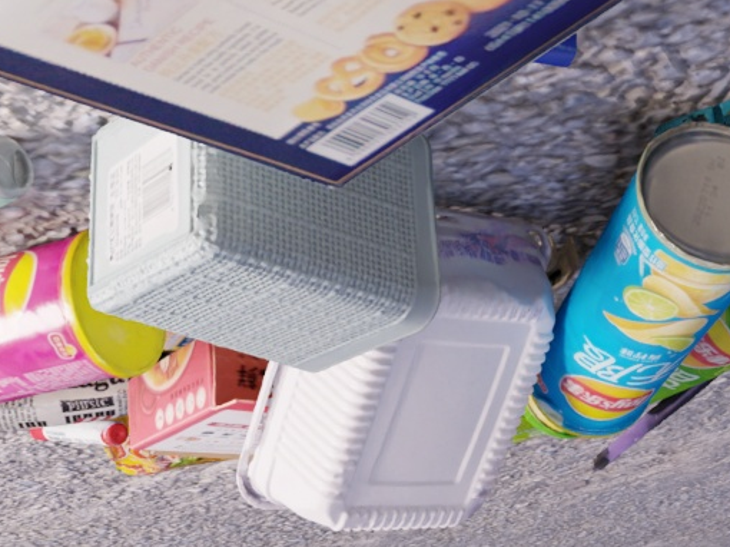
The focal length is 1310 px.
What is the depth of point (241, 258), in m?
0.47
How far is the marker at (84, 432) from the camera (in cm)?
83.8
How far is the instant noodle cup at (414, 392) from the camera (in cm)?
64.8
